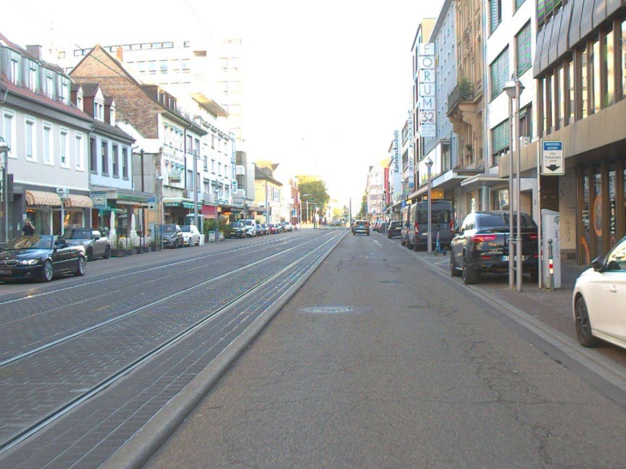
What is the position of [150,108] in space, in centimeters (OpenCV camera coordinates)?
(-1343, -999, 6700)

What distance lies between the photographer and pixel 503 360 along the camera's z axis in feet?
28.9

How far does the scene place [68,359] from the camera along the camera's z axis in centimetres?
881

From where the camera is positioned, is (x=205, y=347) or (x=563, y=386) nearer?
(x=563, y=386)

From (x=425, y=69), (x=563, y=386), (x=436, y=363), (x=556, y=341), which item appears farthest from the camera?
(x=425, y=69)

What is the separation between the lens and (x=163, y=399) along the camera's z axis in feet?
21.9

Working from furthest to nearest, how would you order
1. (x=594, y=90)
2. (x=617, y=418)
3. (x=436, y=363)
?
(x=594, y=90) > (x=436, y=363) > (x=617, y=418)

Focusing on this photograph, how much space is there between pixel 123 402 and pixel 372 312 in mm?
7412

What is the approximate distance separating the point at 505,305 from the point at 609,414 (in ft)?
27.3

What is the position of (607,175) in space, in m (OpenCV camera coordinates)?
(8.29, -1.58, 21.90)

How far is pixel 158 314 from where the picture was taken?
1321cm

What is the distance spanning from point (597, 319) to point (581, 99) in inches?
657

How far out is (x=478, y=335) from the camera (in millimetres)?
10754

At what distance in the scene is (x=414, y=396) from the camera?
7.08 metres

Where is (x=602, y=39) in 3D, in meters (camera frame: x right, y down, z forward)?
(8.13, -5.24, 21.80)

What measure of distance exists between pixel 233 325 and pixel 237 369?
321 cm

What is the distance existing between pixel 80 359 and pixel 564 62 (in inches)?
835

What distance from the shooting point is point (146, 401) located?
665 centimetres

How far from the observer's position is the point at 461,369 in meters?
8.35

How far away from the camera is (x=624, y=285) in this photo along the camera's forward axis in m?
8.23

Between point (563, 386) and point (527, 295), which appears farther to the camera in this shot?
point (527, 295)

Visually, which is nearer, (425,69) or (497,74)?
(497,74)

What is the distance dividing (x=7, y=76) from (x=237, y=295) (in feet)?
93.6
